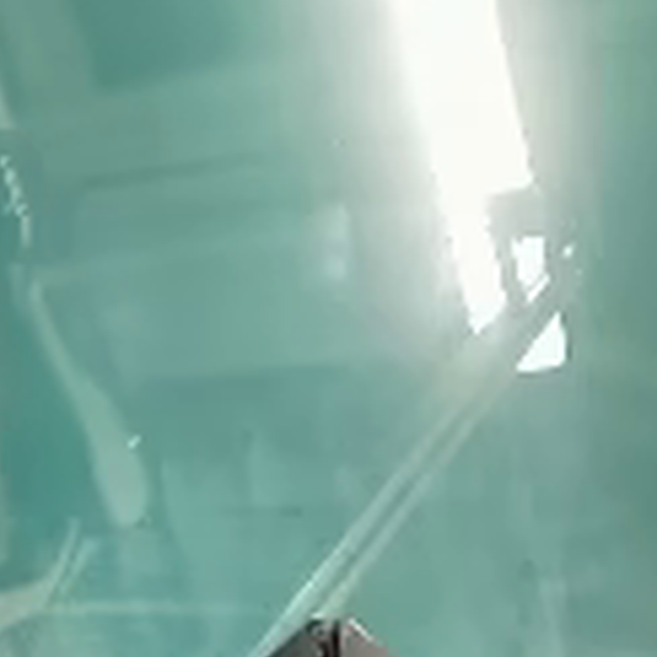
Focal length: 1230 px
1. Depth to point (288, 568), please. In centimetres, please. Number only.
38.3
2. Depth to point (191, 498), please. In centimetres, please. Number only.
38.5
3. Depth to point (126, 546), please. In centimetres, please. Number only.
40.5
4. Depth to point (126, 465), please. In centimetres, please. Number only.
39.0
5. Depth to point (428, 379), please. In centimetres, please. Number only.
33.7
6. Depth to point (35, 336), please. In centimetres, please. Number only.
38.1
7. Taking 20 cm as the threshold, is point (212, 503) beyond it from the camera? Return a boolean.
true
